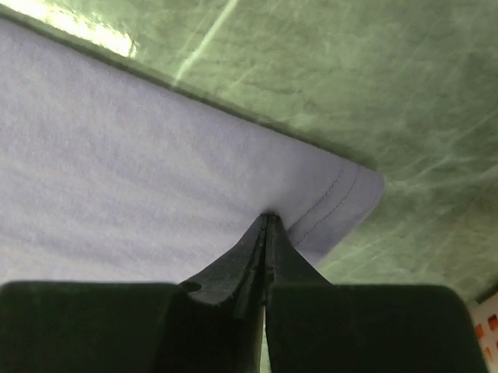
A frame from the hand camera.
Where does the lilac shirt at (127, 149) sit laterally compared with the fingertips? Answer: 0.05 m left
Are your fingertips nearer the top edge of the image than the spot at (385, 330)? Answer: yes
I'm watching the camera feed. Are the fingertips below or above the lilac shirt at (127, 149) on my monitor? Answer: below
